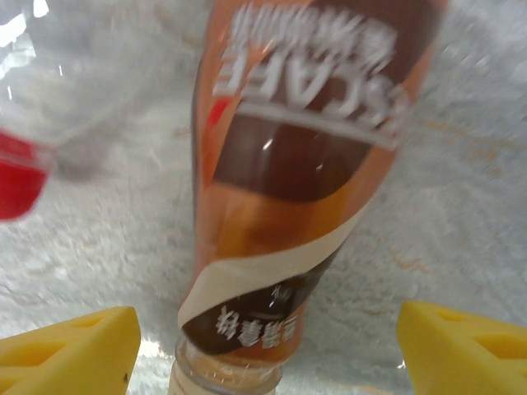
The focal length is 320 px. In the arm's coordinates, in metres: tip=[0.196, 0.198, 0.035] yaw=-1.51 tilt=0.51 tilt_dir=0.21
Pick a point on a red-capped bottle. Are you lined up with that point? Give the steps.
Red-capped bottle: pixel (20, 177)
Where the gripper would land: (268, 319)
Error right in the picture ~ -0.069 m
Error up in the picture ~ 0.042 m
Picture right, in the arm's axes = (cos(yaw), sin(yaw)) = (cos(-1.51), sin(-1.51)) = (0.061, -0.998)
Picture up, in the arm's axes = (-sin(yaw), cos(yaw)) = (0.998, 0.061)
Move = error right * picture right + error up * picture up = -0.069 * (0.061, -0.998) + 0.042 * (0.998, 0.061) = (0.038, 0.071) m
Goal = tip + move = (0.196, 0.198) + (0.038, 0.071) = (0.234, 0.269) m
Length of the move = sqrt(0.038**2 + 0.071**2) = 0.081 m
Lined up (within 0.02 m)? 0.081 >= 0.02, so no
